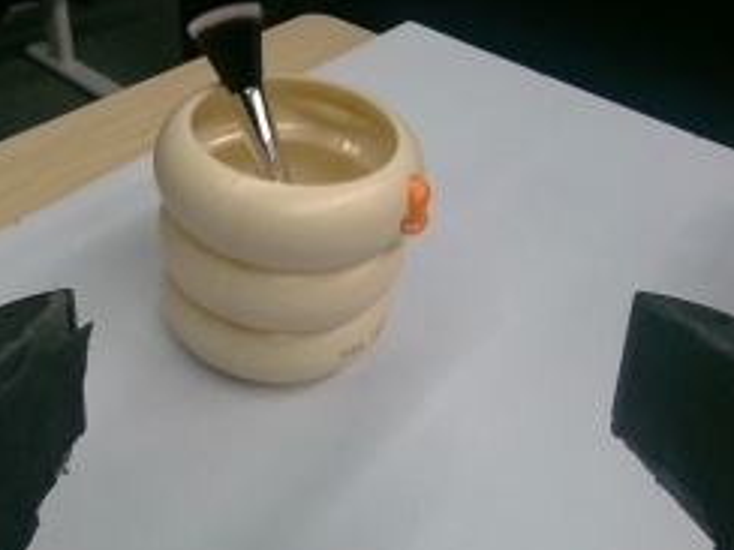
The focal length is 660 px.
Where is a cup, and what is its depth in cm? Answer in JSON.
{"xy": [287, 244], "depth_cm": 22.1}
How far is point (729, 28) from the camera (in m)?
0.488
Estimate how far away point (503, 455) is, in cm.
26.9
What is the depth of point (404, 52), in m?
0.531
